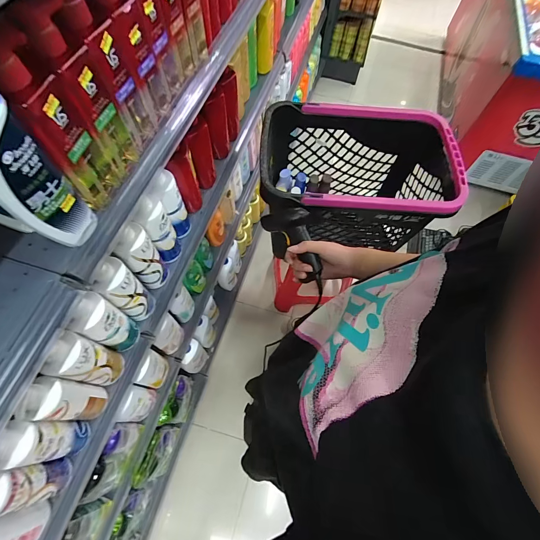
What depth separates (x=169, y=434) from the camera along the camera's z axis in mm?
1070

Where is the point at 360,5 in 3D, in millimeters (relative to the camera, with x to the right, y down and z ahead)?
(646, -1895, 2162)

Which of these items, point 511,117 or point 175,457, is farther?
point 511,117

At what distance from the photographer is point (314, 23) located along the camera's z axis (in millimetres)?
1941

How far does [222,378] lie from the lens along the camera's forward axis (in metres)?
1.437

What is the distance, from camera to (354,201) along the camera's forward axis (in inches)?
30.83

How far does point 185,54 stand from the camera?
57.1 centimetres

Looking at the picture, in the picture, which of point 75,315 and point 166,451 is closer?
point 75,315

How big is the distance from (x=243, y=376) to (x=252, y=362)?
7.7 cm

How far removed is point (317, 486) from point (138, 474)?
896mm

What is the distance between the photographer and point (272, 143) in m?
1.029

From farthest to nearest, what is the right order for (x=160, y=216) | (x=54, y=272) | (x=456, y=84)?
(x=456, y=84) → (x=160, y=216) → (x=54, y=272)

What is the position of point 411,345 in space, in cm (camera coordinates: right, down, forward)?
(12.8, 6.8, 27.2)

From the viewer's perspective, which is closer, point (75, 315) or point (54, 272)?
point (54, 272)

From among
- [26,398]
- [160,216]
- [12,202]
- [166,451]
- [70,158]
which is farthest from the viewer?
[166,451]

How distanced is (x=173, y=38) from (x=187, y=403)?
46.02 inches

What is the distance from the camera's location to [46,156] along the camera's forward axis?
33.9 centimetres

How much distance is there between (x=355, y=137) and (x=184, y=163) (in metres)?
0.606

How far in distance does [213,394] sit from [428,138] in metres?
1.344

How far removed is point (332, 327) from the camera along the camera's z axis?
419 mm

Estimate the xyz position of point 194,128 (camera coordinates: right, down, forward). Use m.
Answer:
(-0.179, -0.339, 0.719)

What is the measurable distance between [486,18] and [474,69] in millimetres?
274

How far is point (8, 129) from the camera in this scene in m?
0.297
